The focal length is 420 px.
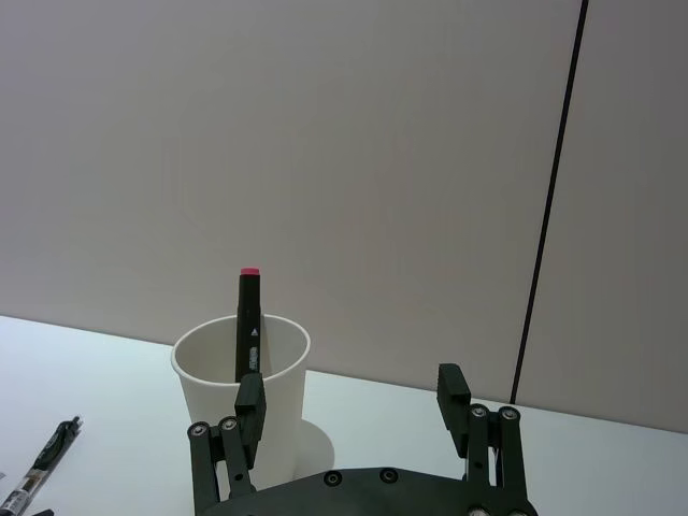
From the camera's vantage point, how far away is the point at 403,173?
13.93 inches

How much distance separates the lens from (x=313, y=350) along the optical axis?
17.97 inches

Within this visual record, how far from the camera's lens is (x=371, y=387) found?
0.438 m

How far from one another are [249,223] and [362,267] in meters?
0.118

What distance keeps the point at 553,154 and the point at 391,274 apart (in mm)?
166

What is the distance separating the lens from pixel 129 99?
1.300ft

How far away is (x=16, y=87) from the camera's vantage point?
0.422m

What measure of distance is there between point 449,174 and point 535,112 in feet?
0.248

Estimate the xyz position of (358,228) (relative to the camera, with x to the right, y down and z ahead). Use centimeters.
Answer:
(1.6, -2.7, 38.5)

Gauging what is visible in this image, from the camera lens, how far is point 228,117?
37.7 cm

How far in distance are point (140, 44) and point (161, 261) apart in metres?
0.215

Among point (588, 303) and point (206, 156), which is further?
point (206, 156)

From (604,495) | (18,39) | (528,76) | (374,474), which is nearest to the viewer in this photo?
(374,474)

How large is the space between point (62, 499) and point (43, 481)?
0.094 ft

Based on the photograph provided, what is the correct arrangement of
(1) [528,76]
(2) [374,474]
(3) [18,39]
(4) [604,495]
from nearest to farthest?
1. (2) [374,474]
2. (1) [528,76]
3. (4) [604,495]
4. (3) [18,39]

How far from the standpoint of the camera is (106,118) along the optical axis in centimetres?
41.1

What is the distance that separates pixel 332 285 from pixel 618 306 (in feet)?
0.814

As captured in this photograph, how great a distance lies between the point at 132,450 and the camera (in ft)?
1.167

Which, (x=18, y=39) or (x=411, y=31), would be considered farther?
(x=18, y=39)

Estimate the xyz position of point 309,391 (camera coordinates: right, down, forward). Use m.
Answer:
(-0.033, 0.137, 0.433)

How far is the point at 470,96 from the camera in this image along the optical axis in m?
0.316

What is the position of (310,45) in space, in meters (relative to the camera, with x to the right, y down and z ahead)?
(-0.024, -0.169, 0.334)

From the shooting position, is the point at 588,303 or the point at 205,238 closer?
the point at 588,303
